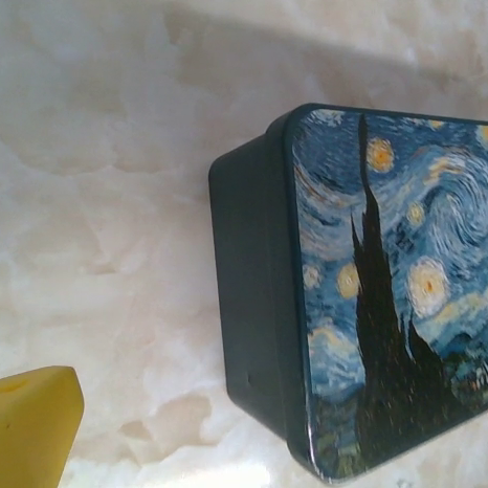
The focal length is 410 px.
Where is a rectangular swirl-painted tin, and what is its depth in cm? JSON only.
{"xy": [391, 244], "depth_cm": 15.1}
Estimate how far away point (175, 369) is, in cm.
18.5
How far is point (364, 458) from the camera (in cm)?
14.3
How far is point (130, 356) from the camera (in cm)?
17.5
